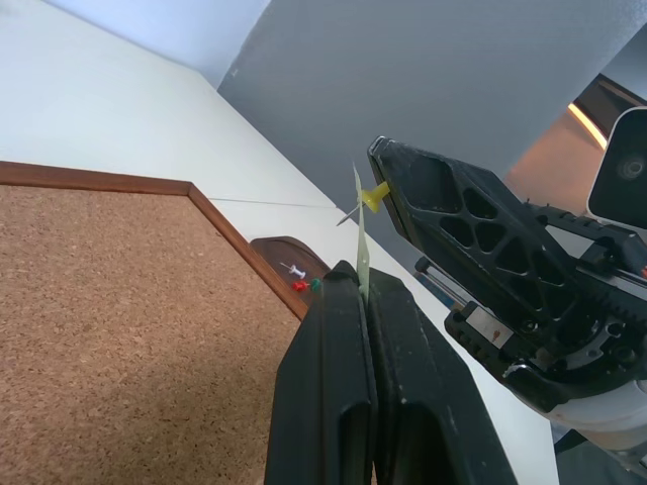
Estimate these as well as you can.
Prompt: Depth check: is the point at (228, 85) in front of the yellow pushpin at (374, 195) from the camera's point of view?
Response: No.

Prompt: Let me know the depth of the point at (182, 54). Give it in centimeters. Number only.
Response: 69

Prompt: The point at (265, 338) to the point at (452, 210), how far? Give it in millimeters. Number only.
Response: 162

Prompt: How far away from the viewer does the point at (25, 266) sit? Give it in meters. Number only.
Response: 0.17

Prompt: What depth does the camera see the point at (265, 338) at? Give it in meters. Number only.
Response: 0.24

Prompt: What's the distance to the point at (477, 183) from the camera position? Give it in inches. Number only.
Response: 4

